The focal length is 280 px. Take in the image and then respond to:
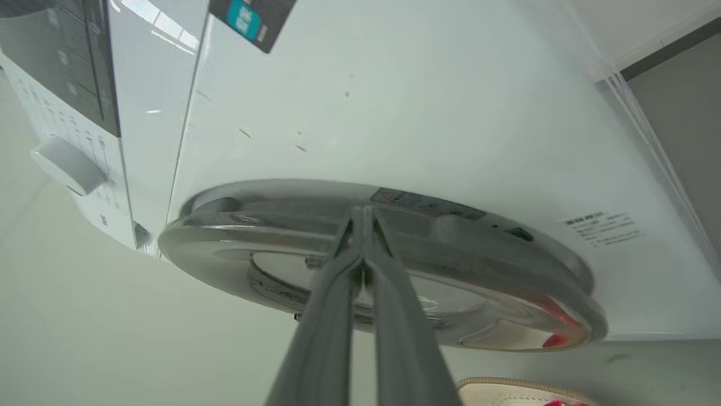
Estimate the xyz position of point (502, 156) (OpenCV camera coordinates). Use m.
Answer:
(0.076, -0.023, 0.144)

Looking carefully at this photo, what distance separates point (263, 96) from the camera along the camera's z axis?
13.7 cm

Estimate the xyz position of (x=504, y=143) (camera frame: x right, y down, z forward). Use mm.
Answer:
(73, -28, 136)

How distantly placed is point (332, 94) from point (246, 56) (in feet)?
0.132

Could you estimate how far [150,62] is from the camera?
0.132m

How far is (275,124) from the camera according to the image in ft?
0.495

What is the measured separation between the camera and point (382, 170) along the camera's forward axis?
0.166m

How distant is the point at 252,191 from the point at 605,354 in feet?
2.223

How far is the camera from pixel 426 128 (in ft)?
0.447

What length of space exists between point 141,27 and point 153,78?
0.091 ft

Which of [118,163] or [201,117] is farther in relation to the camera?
[118,163]

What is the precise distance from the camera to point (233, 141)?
0.168 meters

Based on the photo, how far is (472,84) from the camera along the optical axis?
114 mm

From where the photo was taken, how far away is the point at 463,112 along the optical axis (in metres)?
0.126

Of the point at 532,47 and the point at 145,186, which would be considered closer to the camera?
the point at 532,47

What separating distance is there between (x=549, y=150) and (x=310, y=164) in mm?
131

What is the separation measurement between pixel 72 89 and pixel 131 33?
8.4cm

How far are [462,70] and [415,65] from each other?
0.019 meters

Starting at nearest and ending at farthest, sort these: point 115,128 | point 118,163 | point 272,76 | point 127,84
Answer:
point 272,76 < point 127,84 < point 115,128 < point 118,163

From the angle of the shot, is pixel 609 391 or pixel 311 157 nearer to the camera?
pixel 311 157

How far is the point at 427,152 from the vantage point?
0.489 ft

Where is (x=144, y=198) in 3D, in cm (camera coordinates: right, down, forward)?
(-20.4, -0.2, 26.2)

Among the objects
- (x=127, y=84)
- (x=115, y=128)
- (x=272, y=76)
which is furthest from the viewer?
(x=115, y=128)
